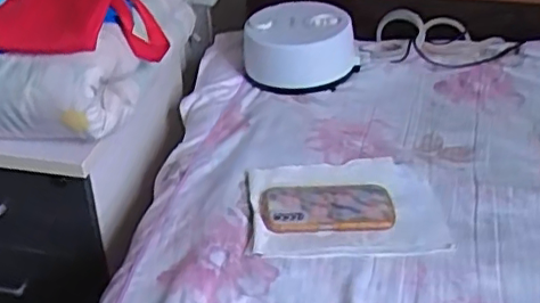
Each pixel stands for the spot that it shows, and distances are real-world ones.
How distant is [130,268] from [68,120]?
0.211 m

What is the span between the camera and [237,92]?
1171 millimetres

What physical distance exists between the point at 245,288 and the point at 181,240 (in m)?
0.141

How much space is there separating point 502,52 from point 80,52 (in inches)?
33.97

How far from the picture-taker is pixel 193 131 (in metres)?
1.088

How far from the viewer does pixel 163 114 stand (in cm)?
116.4

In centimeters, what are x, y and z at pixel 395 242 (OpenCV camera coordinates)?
(16.0, 11.5, 82.8)

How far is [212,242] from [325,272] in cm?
14.6

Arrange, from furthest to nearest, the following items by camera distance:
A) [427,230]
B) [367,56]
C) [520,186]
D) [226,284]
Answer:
[367,56]
[520,186]
[427,230]
[226,284]

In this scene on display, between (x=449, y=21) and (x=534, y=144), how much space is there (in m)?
0.397

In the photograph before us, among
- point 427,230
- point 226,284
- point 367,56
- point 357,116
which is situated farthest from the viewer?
point 367,56

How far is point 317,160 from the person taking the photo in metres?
0.960

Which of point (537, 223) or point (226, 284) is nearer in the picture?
point (226, 284)

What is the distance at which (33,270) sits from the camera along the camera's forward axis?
103.8 centimetres

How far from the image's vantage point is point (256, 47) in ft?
3.666

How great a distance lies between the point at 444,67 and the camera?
1261 mm

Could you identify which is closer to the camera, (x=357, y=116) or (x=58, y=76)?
(x=58, y=76)

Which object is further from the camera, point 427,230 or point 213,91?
point 213,91

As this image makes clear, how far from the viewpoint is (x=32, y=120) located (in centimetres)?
86.2

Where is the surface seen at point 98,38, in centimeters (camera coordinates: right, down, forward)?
(-21.9, -14.5, 83.5)

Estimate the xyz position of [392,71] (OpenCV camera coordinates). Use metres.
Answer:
(0.233, -0.152, 1.232)

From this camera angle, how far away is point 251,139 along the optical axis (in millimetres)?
1019

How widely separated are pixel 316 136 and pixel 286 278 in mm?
301
